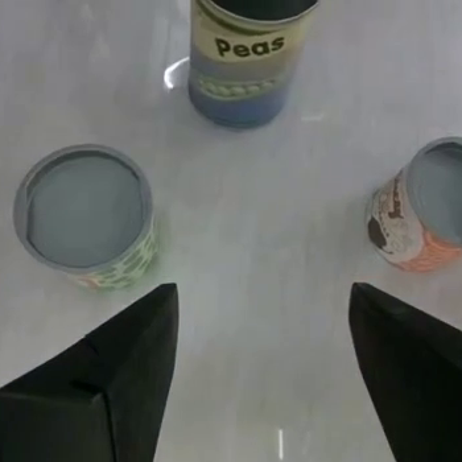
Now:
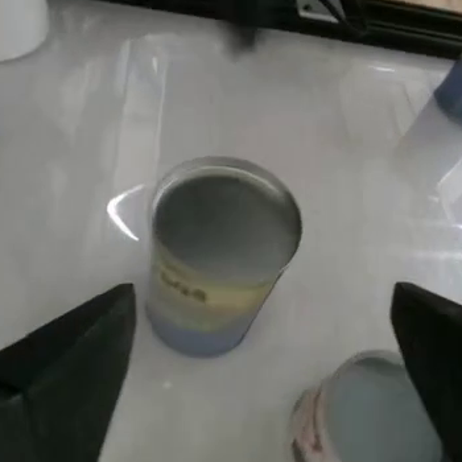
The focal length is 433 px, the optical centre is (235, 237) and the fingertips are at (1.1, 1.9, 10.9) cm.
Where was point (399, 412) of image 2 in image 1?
out of view
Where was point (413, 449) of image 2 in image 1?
out of view
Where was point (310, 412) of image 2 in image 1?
[390, 189]
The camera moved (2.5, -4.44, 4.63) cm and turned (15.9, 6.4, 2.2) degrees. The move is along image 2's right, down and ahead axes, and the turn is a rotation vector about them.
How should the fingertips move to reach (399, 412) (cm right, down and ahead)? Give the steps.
Same point in image 1: out of view, so can't triangulate
Depth ≈ 19.8 cm
Right of the camera = (x − centre x) × depth ÷ focal length = (399 − 235) × 19.8 ÷ 433 = 7.5 cm
Down from the camera = (y − centre y) × depth ÷ focal length = (412 − 237) × 19.8 ÷ 433 = 8.0 cm
From the fingertips = (right, down, depth) − fingertips = (7.5, 8.0, 19.8) − (1.1, 1.9, 10.9) = (6.4, 6.1, 8.9) cm
Would the fingertips close on that exact spot? no
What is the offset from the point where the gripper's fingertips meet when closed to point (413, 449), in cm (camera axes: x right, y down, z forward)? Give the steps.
Same point in image 1: out of view, so can't triangulate
Depth ≈ 19.0 cm
Right of the camera = (x − centre x) × depth ÷ focal length = (413 − 235) × 19.0 ÷ 433 = 7.8 cm
Down from the camera = (y − centre y) × depth ÷ focal length = (449 − 237) × 19.0 ÷ 433 = 9.3 cm
From the fingertips = (right, down, depth) − fingertips = (7.8, 9.3, 19.0) − (1.1, 1.9, 10.9) = (6.7, 7.4, 8.1) cm
Would the fingertips close on that exact spot? no
